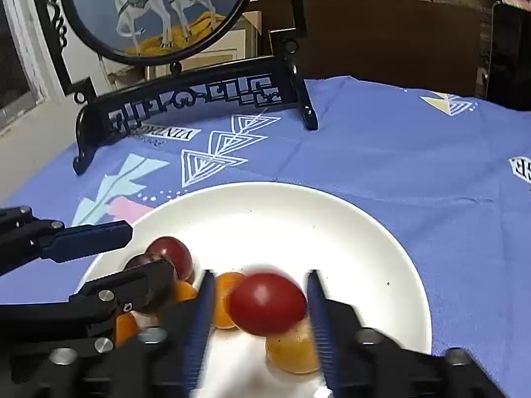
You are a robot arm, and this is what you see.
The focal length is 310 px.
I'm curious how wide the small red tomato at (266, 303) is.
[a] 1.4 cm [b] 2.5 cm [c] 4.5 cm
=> b
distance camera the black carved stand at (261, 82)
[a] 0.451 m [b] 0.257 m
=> a
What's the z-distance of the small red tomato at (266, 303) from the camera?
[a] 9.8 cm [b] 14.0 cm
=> a
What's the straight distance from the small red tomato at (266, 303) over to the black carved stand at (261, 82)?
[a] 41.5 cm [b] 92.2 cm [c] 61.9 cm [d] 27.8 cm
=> a
